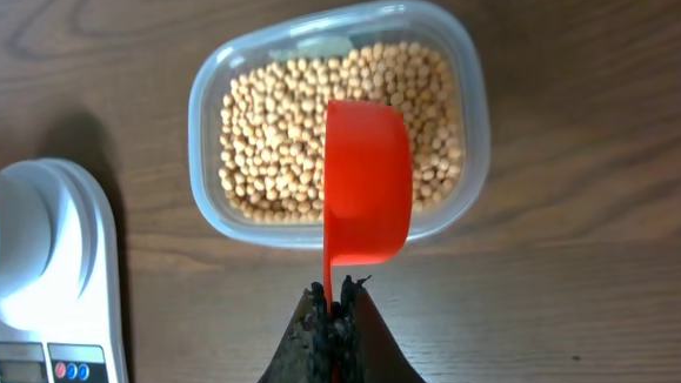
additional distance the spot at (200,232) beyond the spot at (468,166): 4.7 in
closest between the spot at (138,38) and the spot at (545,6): The spot at (545,6)
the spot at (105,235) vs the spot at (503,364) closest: The spot at (503,364)
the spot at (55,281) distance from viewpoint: 11.7 in
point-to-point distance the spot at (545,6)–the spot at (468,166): 5.1 in
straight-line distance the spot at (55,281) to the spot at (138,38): 8.6 in
